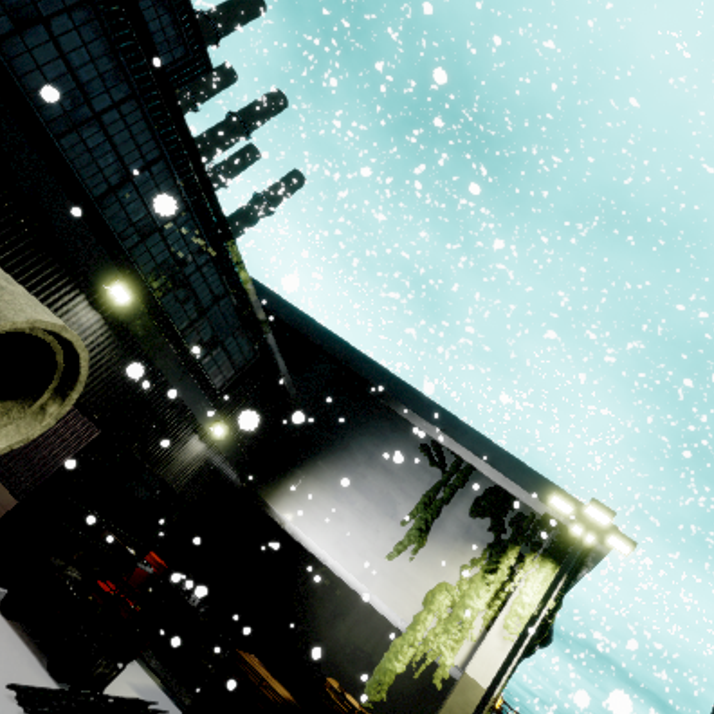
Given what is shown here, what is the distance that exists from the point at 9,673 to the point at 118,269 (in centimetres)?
684

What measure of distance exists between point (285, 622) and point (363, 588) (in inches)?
169

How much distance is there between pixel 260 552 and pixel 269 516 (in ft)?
4.38

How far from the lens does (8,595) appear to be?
40.9 ft

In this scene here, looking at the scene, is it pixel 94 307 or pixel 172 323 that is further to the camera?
pixel 172 323

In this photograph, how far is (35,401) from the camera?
4443mm

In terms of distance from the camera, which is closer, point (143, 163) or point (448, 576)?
point (143, 163)

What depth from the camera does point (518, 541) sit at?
17.5m

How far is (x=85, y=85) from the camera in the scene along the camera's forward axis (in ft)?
29.1

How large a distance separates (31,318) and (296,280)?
7.70ft

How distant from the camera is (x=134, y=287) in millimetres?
11397

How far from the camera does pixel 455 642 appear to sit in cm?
1637

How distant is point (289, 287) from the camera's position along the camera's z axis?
566 cm

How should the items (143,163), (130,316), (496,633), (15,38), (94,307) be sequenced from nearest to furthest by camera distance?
(15,38) < (143,163) < (94,307) < (130,316) < (496,633)

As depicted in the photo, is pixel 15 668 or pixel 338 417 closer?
pixel 15 668

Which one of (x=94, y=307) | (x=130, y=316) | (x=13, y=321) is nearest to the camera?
(x=13, y=321)

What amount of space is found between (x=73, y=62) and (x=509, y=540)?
15860 millimetres

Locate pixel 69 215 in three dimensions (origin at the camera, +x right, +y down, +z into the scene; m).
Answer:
(-4.44, -2.27, 9.70)

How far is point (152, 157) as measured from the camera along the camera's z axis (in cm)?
1034

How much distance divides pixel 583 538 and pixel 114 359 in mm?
12199

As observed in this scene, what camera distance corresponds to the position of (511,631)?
15810 mm

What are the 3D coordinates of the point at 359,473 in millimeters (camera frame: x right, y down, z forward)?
(223, 3789, 19389)

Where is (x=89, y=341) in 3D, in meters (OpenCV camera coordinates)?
(-4.83, -0.32, 11.42)
